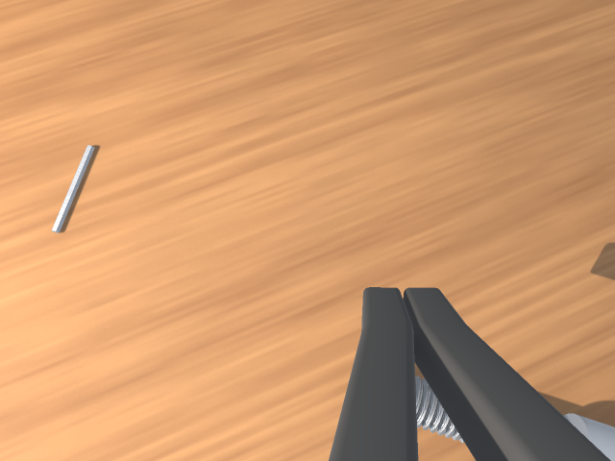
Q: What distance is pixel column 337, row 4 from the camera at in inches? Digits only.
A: 11.0
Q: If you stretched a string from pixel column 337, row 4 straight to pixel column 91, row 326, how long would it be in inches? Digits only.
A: 8.1
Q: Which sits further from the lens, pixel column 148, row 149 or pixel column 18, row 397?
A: pixel column 148, row 149
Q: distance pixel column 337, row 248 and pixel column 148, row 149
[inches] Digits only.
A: 4.1
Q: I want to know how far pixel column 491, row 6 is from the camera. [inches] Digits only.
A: 11.3
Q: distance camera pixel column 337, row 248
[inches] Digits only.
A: 9.5
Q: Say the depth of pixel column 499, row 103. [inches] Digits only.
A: 10.7
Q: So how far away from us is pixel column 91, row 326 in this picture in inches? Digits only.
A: 8.8
